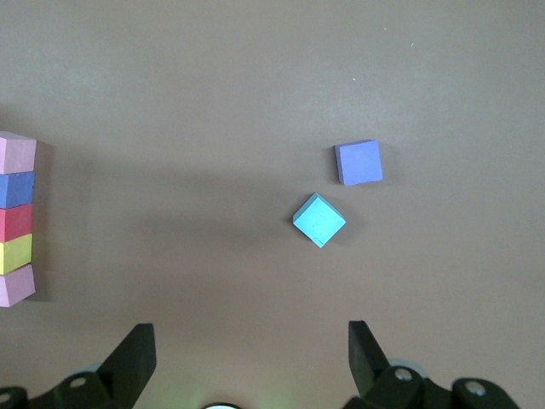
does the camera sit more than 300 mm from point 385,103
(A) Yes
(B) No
A

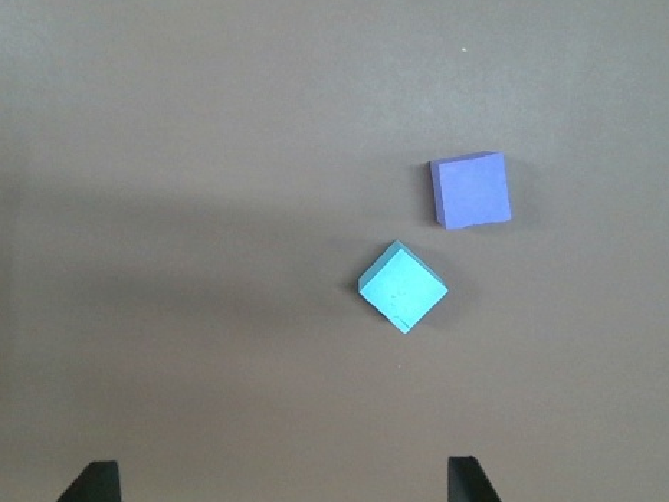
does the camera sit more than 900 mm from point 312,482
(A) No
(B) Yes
A

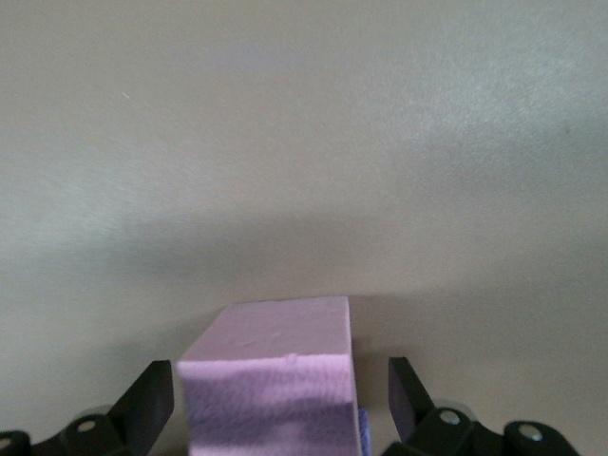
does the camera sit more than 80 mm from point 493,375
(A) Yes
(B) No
A

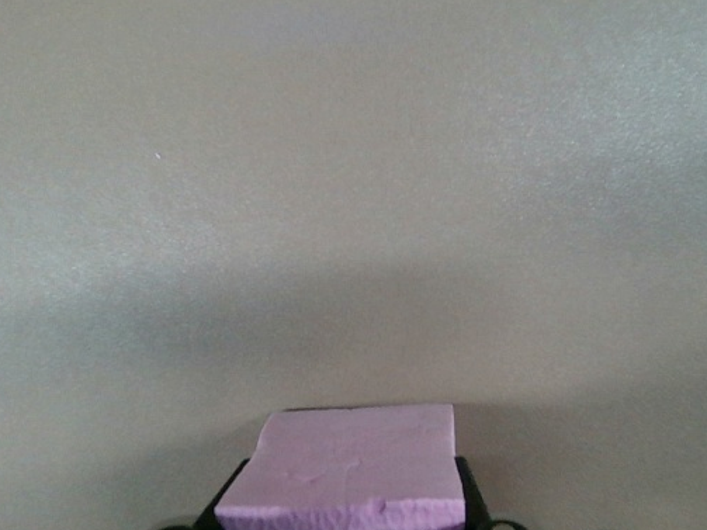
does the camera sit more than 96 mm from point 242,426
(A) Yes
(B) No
A

